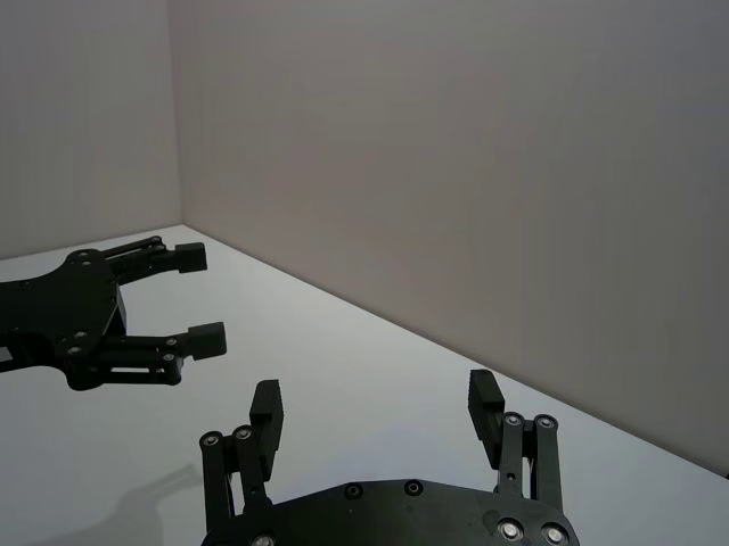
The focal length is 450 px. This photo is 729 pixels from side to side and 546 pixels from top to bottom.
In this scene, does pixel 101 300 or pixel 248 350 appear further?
pixel 248 350

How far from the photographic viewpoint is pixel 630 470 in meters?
0.422

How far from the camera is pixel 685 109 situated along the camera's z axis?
0.365 m

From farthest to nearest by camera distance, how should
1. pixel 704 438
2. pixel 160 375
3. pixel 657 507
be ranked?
1. pixel 704 438
2. pixel 657 507
3. pixel 160 375

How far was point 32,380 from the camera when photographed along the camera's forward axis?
19.12 inches

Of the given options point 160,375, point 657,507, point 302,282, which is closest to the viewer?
point 160,375

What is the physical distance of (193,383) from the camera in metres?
0.495

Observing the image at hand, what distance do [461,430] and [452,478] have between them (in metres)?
0.063

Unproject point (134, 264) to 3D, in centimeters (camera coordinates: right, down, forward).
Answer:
(-14.5, -0.6, 28.5)

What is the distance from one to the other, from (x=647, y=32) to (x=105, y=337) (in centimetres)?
45.7

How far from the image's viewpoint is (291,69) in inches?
25.28

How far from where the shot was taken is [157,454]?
1.332 feet

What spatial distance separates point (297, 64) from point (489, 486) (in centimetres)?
57.7

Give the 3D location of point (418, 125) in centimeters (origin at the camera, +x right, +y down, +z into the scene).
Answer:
(6.7, -17.6, 53.2)

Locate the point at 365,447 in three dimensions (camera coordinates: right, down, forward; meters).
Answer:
(0.002, 0.168, 0.431)

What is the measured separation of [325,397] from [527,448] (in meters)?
0.364

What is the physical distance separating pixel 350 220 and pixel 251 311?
0.637ft

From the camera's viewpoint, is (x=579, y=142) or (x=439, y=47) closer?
(x=579, y=142)

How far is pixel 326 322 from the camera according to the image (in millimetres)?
633

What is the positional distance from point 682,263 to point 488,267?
19.0 cm

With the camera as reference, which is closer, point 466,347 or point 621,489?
point 621,489

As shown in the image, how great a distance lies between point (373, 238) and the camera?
0.632 metres

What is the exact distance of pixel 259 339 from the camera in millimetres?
581
